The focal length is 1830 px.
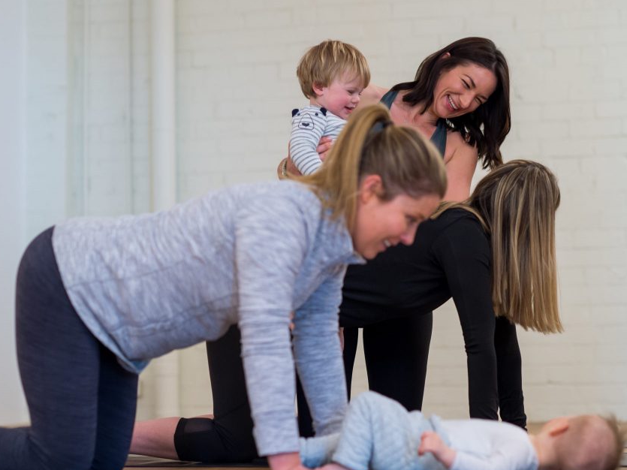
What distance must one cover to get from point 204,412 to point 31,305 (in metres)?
6.09

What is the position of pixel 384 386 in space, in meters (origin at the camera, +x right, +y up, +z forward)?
(0.23, -0.49, 5.95)

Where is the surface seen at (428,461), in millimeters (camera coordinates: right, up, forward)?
(247, -486, 3934)

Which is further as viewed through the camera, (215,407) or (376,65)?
(376,65)

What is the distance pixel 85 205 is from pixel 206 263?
659cm

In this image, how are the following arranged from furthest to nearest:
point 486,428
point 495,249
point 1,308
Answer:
point 1,308
point 495,249
point 486,428

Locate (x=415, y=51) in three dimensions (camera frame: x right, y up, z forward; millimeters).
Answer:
(549, 988, 9858)

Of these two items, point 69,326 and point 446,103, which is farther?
point 446,103

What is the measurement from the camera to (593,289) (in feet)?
31.1

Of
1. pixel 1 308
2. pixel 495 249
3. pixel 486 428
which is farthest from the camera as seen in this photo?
pixel 1 308

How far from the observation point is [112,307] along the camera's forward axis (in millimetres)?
4046

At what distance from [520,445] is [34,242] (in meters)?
1.22

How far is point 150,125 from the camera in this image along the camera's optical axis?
10384 mm

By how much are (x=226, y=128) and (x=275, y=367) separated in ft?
22.4

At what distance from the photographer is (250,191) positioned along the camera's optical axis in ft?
12.7

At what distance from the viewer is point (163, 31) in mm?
10244

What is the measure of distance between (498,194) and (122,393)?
5.03ft

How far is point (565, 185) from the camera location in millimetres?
9545

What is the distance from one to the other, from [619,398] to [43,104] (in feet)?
11.4

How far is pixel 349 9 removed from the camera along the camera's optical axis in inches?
395

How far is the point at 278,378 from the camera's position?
3.61 m

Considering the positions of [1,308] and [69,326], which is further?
[1,308]

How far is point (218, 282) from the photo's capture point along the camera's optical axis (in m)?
3.89
